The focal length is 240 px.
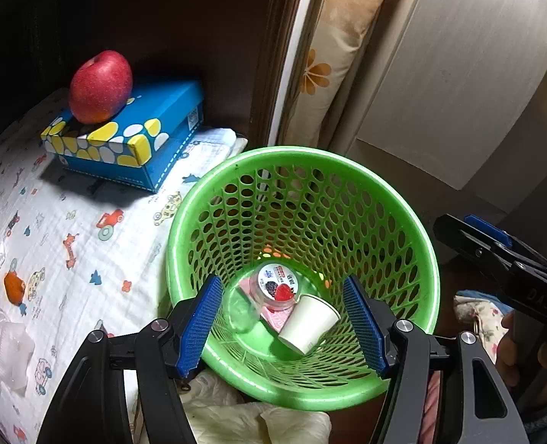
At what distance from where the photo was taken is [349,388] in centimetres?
13.8

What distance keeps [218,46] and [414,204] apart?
0.67 metres

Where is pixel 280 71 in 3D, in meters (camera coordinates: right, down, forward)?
(0.008, -0.224, 0.298)

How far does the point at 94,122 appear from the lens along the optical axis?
0.647 ft

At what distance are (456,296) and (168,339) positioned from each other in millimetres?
804

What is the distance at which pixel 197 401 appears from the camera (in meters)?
0.30

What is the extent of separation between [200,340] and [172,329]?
16mm

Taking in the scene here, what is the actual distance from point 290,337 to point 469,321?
572mm

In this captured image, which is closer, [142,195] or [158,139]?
[158,139]

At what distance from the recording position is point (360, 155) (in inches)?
22.65

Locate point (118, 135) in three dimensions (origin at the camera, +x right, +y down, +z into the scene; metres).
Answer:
(-0.164, -0.090, 0.195)

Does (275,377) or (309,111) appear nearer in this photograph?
(275,377)

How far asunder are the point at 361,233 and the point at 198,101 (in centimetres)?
29.0

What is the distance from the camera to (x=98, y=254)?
0.21 m

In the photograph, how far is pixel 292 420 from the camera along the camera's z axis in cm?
31.2

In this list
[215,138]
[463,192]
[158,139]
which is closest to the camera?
[158,139]

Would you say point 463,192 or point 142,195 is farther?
point 463,192

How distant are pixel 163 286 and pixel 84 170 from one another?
224 millimetres

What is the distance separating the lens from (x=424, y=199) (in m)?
0.61

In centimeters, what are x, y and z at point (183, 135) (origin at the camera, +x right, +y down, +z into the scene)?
(-12.5, -11.9, 29.3)

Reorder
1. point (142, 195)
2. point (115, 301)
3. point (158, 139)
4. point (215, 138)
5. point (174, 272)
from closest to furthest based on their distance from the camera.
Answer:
point (174, 272)
point (115, 301)
point (158, 139)
point (142, 195)
point (215, 138)

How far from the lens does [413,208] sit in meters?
0.65

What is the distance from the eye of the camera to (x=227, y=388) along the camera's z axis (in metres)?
0.48
